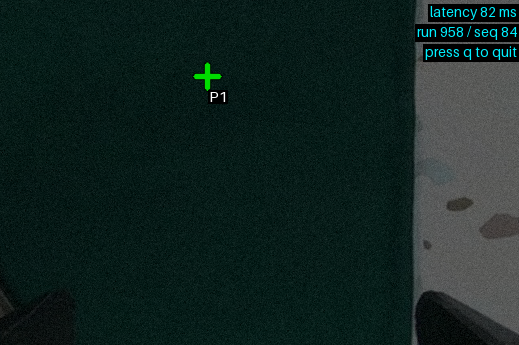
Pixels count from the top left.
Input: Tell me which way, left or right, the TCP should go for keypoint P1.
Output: Left, judging by the image.
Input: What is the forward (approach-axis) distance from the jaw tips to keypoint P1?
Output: Estimated 0.108 m.
